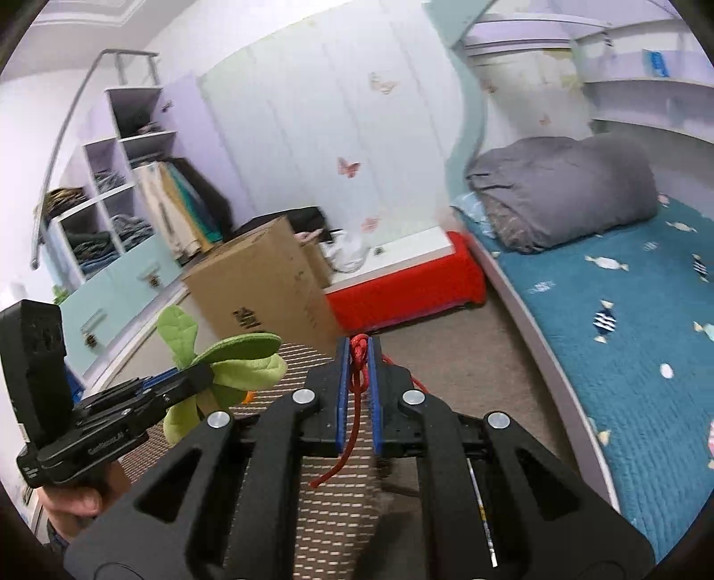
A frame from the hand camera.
Q1. How far does the camera sit from the surface at [576, 270]?
A1. about 71.0 cm

Q2. So how far is the surface at [245, 249] from the surface at [404, 220]?
A2. about 96.1 cm

Q3. When you look at this picture and think about how far things are from the camera, which would you say is nearer, the surface at [315, 135] or the surface at [227, 251]?
A3. the surface at [227, 251]

Q4. Is the surface at [404, 220] further away from the camera than the surface at [585, 314]?
A4. yes

Q5. In this picture, how far from the camera is the surface at [220, 105]?
A5. about 128.1 cm

